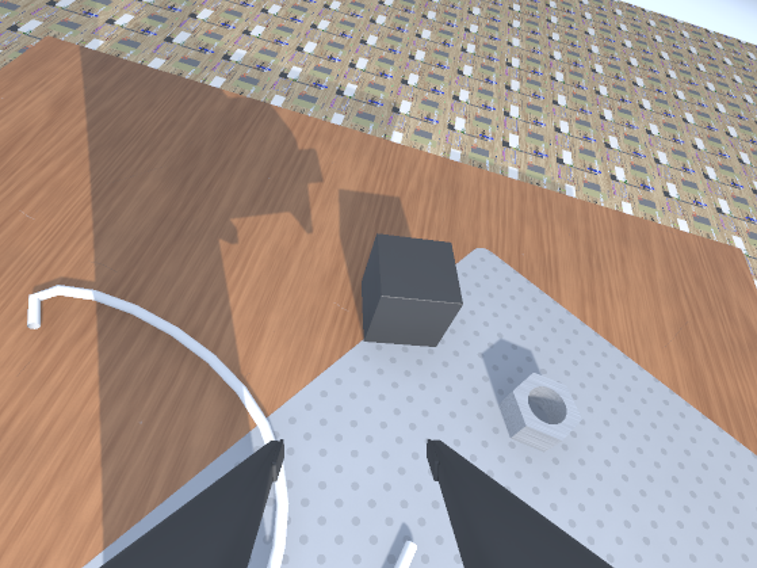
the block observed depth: 271 millimetres
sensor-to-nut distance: 295 millimetres
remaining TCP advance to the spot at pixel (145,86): 300 millimetres
